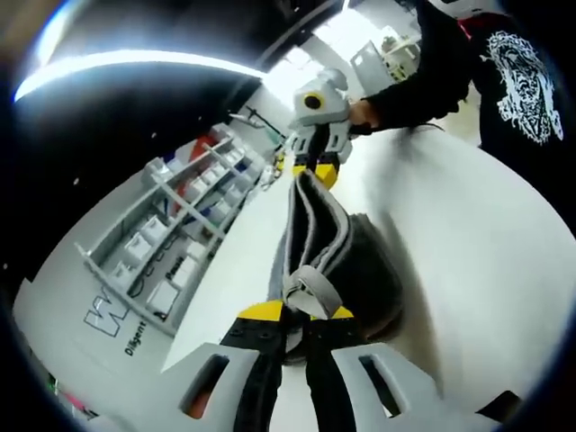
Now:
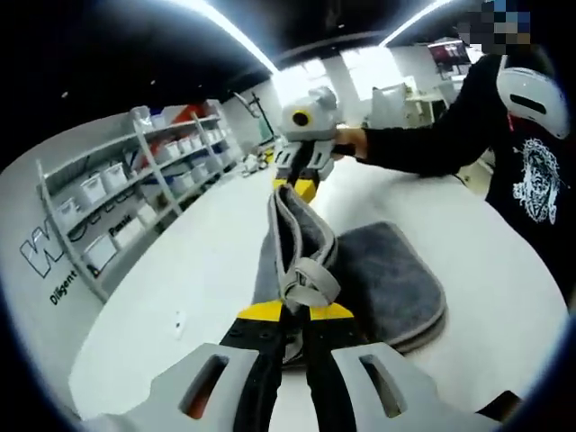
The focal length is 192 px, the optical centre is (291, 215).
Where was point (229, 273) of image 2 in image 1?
[251, 288]
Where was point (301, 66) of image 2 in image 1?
[284, 60]
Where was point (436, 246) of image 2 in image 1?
[413, 221]
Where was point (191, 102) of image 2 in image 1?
[198, 135]
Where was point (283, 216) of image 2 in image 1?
moved
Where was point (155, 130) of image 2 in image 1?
[174, 174]
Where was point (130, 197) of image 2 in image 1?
[175, 241]
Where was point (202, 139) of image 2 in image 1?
[224, 164]
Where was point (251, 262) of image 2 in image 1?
[265, 274]
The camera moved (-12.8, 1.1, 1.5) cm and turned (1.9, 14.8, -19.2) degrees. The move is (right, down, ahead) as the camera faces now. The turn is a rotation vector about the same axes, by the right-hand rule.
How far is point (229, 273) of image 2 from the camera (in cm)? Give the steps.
Match in image 1: (251, 288)
Lens distortion: small
Without the rotation = (251, 288) rotated by (-1.9, -14.8, 19.2) degrees = (168, 276)
Disparity in x = 168 - 229 = -61 px
Pixels from centre = 168 - 291 = -123 px
Depth = (focal length * move right - pixels from centre * move ahead) / disparity = (192 * (-12.8) - (-123) * 1.5) / (-61) = (-2457.6 - (-184.5)) / (-61) = -2273.1 / (-61) = 37.3 cm
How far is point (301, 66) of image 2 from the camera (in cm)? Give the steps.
Match in image 1: (284, 60)
Lens distortion: too large to triangulate
Depth ≈ 441.1 cm
